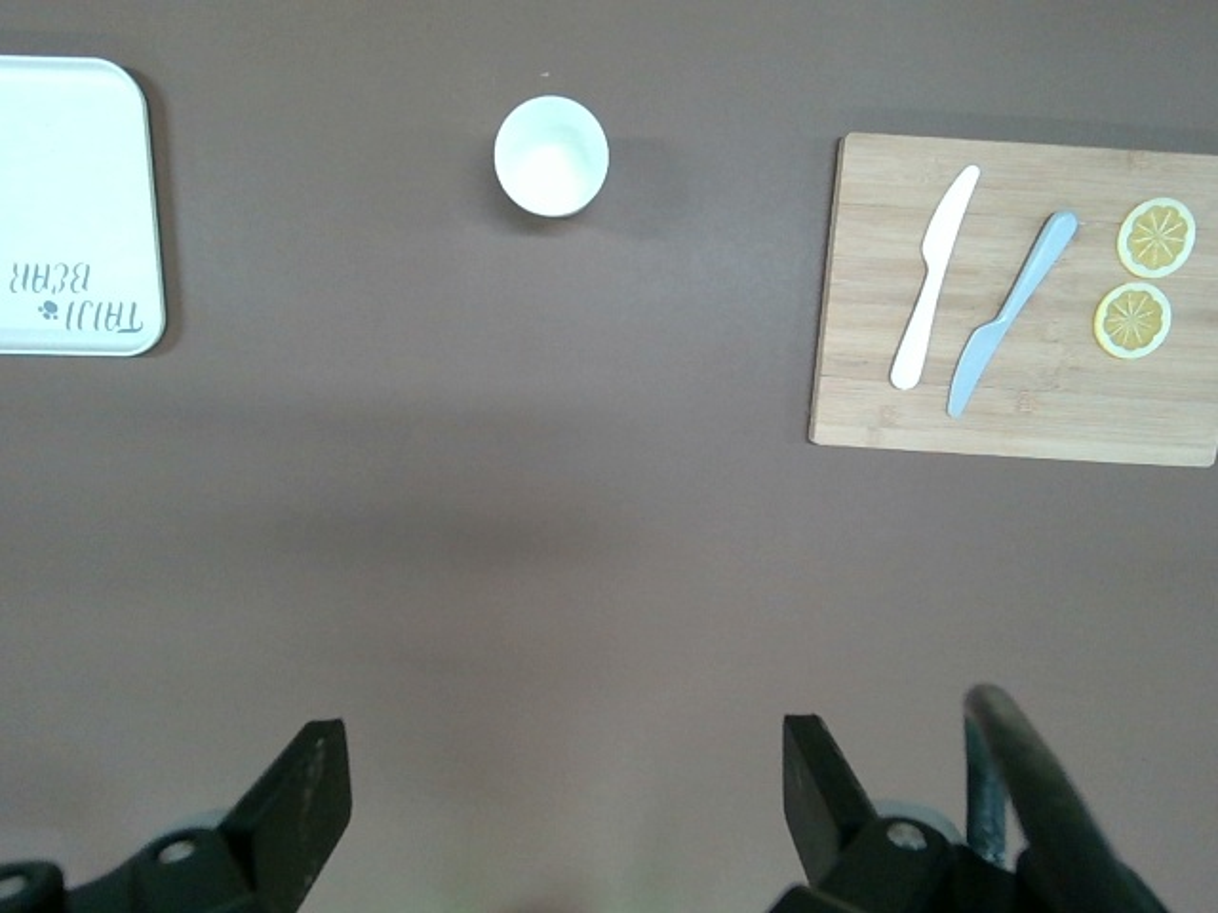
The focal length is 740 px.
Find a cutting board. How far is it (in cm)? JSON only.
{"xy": [1055, 398], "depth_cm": 58.5}
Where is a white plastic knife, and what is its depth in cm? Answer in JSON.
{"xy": [944, 223], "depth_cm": 56.1}
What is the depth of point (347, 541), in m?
0.622
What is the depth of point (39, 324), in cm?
58.9
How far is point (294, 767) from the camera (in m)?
0.127
